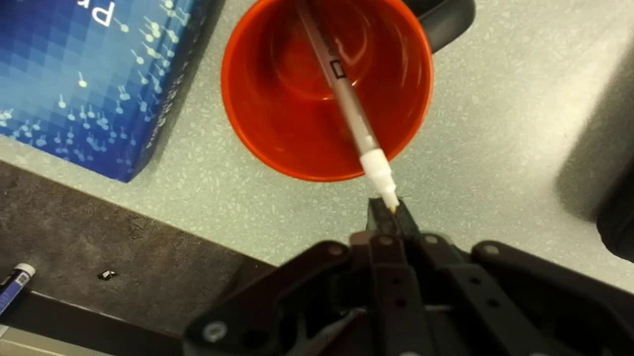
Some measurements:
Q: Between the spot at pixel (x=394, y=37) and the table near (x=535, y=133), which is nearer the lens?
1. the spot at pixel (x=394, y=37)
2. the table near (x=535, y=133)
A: 1
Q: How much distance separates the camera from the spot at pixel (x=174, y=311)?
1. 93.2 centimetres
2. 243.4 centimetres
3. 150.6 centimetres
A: 3
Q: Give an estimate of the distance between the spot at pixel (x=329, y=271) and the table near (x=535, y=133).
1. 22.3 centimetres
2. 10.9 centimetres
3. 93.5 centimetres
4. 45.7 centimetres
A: 1
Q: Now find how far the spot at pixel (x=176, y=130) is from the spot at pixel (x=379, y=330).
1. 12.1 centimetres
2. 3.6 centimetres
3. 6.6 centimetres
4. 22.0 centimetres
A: 4
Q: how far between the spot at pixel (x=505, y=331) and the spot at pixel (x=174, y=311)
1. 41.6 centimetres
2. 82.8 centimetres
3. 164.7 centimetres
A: 3
